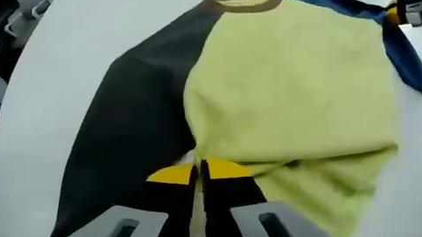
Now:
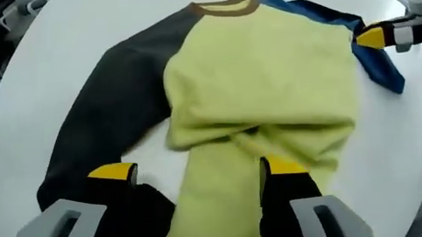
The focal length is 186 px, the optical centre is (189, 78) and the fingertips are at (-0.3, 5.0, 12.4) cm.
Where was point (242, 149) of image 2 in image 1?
[281, 184]
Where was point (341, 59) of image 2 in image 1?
[375, 58]
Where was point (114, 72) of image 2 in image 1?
[124, 87]
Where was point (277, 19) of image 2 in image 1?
[303, 14]
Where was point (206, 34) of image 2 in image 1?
[227, 35]
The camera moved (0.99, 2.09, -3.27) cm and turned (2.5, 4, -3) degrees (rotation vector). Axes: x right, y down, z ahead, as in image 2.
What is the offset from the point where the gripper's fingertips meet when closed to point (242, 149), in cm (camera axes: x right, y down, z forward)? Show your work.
Match in image 1: (281, 184)
Lens distortion: too large to triangulate
Depth ≈ 14.0 cm
Right of the camera ≈ 4.4 cm
Down from the camera ≈ 5.8 cm
From the fingertips = (right, down, depth) - fingertips = (4.4, 5.8, 14.0) - (-0.3, 5.0, 12.4) = (4.7, 0.8, 1.6) cm
Between the fingers? no
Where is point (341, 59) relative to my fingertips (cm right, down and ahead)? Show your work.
Match in image 1: (375, 58)
Lens distortion: too large to triangulate
Depth ≈ 18.8 cm
Right of the camera ≈ 20.7 cm
Down from the camera ≈ -2.7 cm
From the fingertips = (right, down, depth) - fingertips = (20.7, -2.7, 18.8) - (-0.3, 5.0, 12.4) = (21.0, -7.7, 6.4) cm
Between the fingers? no
